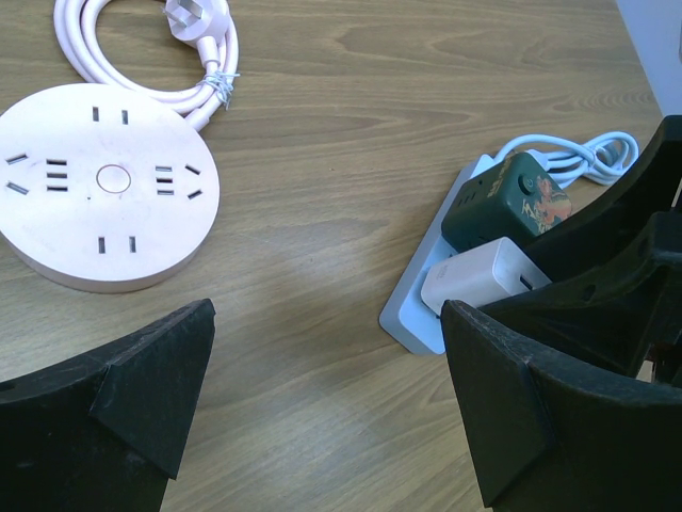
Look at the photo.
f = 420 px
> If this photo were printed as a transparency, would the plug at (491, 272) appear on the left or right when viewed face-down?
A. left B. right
A.
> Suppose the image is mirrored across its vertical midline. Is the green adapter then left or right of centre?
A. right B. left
B.
